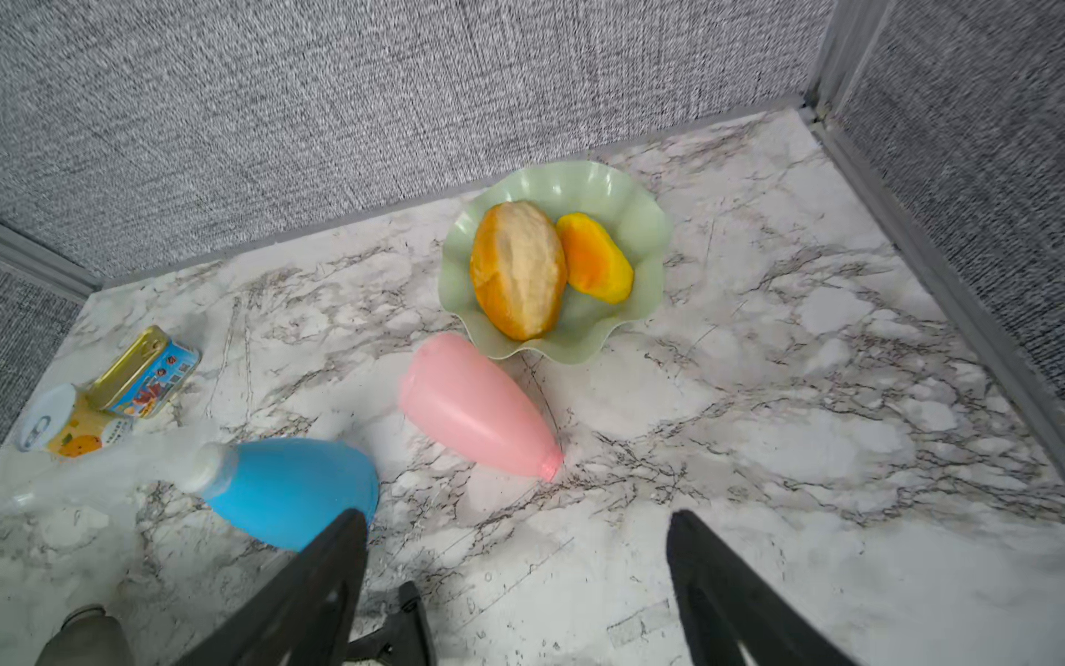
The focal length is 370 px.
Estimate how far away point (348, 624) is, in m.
0.09
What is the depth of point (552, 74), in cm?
42.9
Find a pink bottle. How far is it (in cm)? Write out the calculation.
Position in the image: (472, 403)
Opposite edges: (412, 359), (553, 476)
Size in pixels = sqrt((553 - 412)^2 + (476 - 359)^2) = 183 px
Physical size: about 14.7 cm
Depth = focal length * physical size / size in pixels = 370 * 14.7 / 183 = 29.7 cm
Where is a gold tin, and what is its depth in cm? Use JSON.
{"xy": [145, 370], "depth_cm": 45.1}
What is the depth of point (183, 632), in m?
0.34
